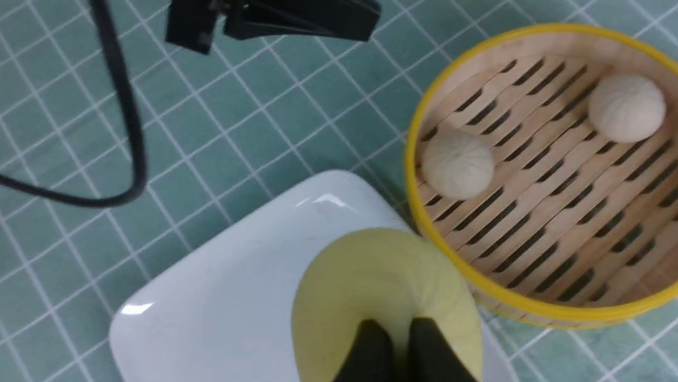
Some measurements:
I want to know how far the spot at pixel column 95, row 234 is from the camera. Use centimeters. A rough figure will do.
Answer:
Roughly 50 centimeters.
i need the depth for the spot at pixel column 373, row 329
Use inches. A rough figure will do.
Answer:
Around 4 inches.
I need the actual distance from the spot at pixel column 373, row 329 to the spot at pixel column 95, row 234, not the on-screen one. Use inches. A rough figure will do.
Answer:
17 inches or so.
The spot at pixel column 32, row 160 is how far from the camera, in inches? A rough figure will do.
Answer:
The camera is 21 inches from the spot at pixel column 32, row 160.
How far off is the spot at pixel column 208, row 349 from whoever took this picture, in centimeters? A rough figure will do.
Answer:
Depth: 44 centimeters.
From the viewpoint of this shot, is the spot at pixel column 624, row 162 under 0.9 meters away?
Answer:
Yes.
